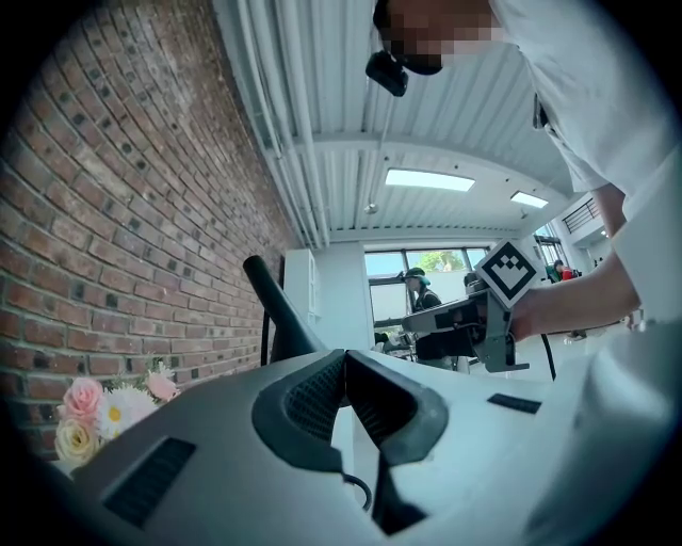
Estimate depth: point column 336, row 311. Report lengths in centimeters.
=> ~277.3 centimeters.
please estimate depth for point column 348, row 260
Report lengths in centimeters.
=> ~310.1 centimeters.
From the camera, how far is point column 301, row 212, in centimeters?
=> ~218.8 centimeters.
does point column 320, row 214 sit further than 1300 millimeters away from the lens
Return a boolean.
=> True
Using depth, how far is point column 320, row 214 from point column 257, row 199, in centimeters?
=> ~105.1 centimeters.
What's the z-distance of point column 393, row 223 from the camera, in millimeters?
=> ~3164 millimeters.
